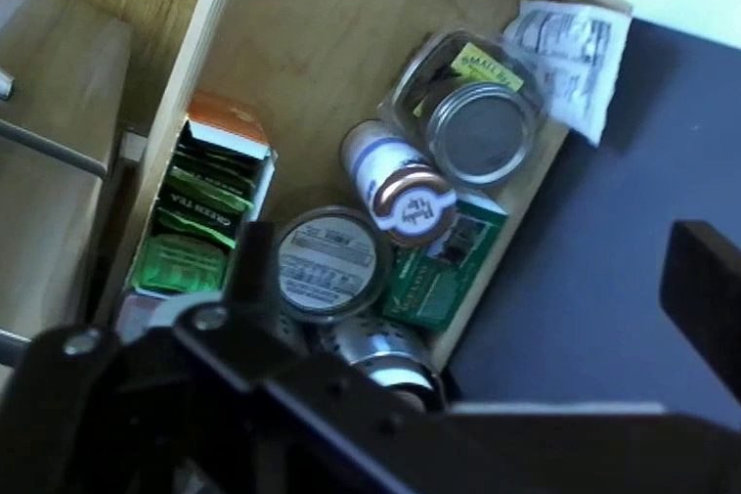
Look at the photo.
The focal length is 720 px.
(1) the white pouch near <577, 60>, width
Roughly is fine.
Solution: About 10 centimetres across.
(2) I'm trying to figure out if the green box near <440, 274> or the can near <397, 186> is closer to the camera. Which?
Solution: Pretty sure it's the can.
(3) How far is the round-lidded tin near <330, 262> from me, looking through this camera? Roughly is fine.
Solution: Depth: 66 centimetres.
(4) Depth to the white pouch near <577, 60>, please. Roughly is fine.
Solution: Looks like 61 centimetres.
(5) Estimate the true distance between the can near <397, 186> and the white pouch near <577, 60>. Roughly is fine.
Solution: About 19 centimetres apart.
